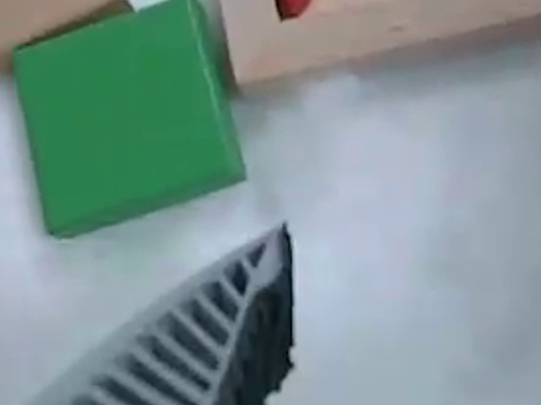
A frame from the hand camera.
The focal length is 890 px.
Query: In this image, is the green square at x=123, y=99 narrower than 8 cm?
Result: Yes
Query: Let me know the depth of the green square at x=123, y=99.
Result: 15.2 cm
